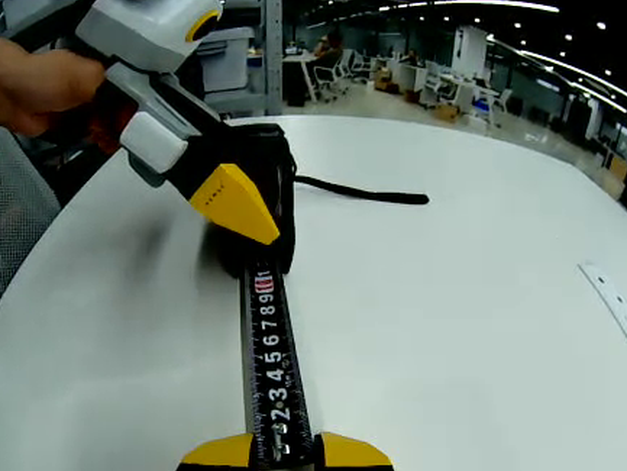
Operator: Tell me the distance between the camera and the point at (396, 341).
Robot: About 16.5 centimetres from the camera.
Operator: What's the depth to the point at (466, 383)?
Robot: I'd estimate 14.3 centimetres.
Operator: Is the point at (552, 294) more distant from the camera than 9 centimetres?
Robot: yep
